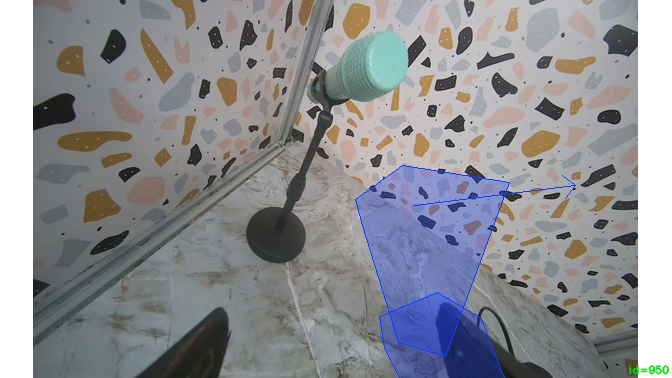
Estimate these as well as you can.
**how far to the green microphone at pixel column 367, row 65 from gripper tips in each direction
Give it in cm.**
Right: 2.8 cm, up: 10.0 cm, forward: 11.2 cm.

